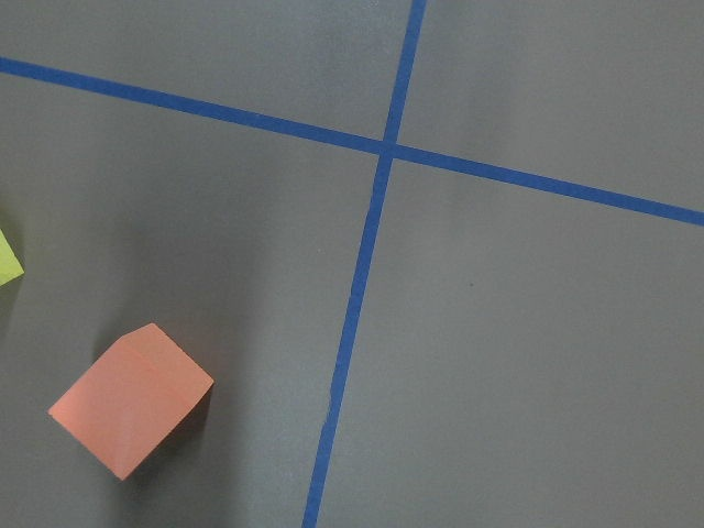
The distance between the lens and the spot at (260, 101) is 35.6 cm.
The photo places the orange block at (130, 399) at a depth of 27.3 cm.
Measured from the camera, the closer of the spot at (85, 395) and the spot at (466, 129) is the spot at (85, 395).
Measured point to point, the spot at (343, 293) and the spot at (185, 470) are 16.9 cm apart.
The z-distance from the camera to the spot at (229, 68) is 35.4 cm.
The distance between the lens and the spot at (343, 293) is 36.5 cm.
